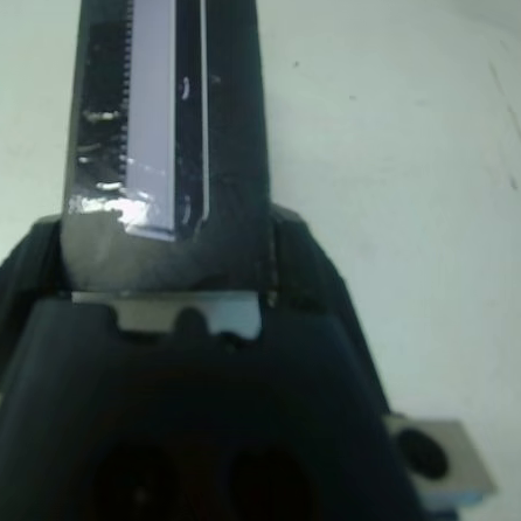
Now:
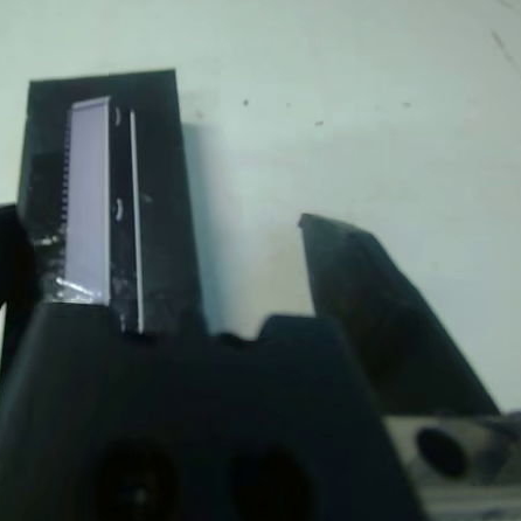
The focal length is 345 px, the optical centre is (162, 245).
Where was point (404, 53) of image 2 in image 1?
[419, 58]
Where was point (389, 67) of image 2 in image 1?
[406, 66]
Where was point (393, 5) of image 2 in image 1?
[415, 17]
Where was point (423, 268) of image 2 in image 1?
[411, 229]
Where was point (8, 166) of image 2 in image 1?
[61, 66]
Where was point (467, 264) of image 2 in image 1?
[443, 233]
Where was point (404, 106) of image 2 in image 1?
[413, 101]
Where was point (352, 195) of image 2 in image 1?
[364, 162]
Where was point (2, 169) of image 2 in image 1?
[55, 68]
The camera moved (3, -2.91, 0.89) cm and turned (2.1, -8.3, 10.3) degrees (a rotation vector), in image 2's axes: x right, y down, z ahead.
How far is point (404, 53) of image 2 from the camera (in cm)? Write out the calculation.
Match in image 1: (419, 58)
Lens distortion: small
With the camera's turn undone = (419, 58) rotated by (-2.1, 8.3, -10.3) degrees = (456, 1)
Shift in x = 456 - 404 = 52 px
Pixels from centre = 456 - 162 = 294 px
Depth = (focal length × move right - pixels from centre × move ahead) / shift = (345 × 3 - 294 × 0.89) / 52 = (1035 - 261.66) / 52 = 773.34 / 52 = 14.9 cm
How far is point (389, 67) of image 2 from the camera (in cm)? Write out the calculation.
Match in image 1: (406, 66)
Lens distortion: small
With the camera's turn undone = (406, 66) rotated by (-2.1, 8.3, -10.3) degrees = (443, 13)
Shift in x = 443 - 389 = 54 px
Pixels from centre = 443 - 162 = 281 px
Depth = (focal length × move right - pixels from centre × move ahead) / shift = (345 × 3 - 281 × 0.89) / 54 = (1035 - 250.09) / 54 = 784.91 / 54 = 14.5 cm
